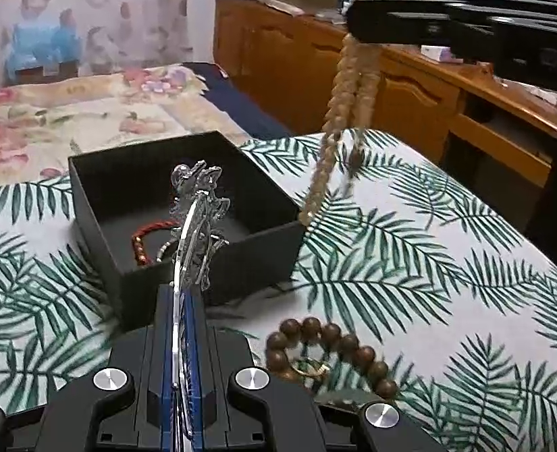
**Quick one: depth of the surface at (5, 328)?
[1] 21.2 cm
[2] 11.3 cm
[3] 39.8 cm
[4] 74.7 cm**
[1] 21.2 cm

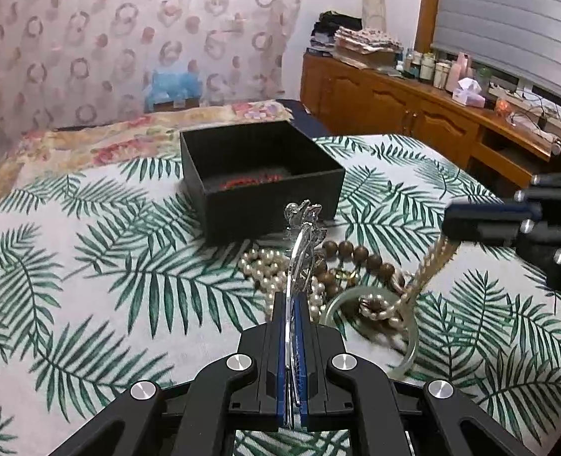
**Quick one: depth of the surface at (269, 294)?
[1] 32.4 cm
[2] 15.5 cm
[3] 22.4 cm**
[3] 22.4 cm

